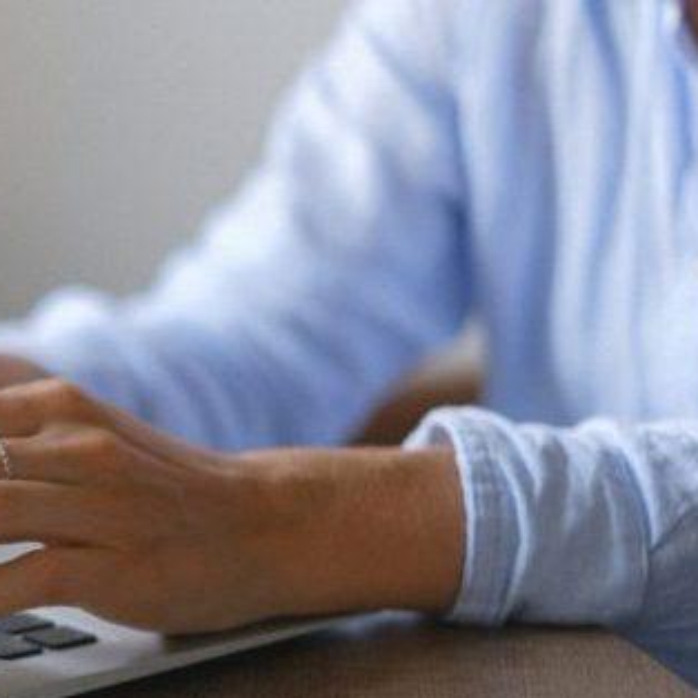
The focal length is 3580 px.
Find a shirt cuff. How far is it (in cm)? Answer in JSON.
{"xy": [479, 512], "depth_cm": 141.7}
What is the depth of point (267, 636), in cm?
138.4
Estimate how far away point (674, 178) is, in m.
1.704
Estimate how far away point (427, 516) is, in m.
1.414
